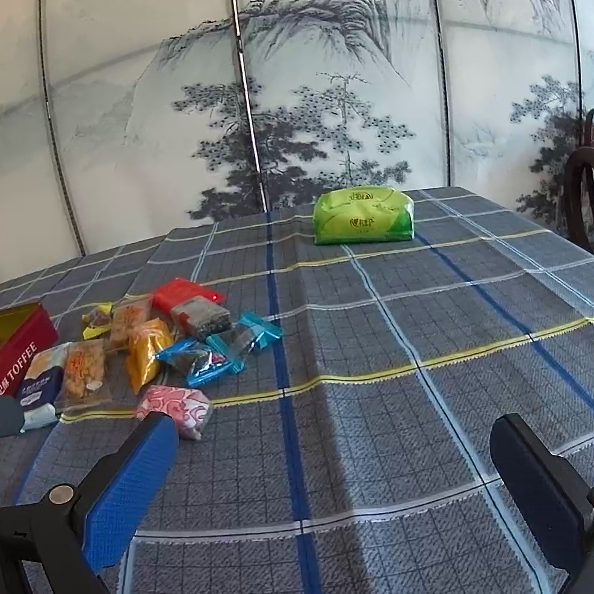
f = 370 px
what move in the camera's directions, left/right, up/down and forward/back, gets the painted folding screen at 271,79 to where the green pack at 364,215 is? Measure in meters.
right by 0.176, then down by 0.377, then back by 0.213
left or right: which way does the green pack go to reach the open red toffee tin at 21,346?
left
In the image, is the open red toffee tin at 21,346 up or down from the painted folding screen?
down
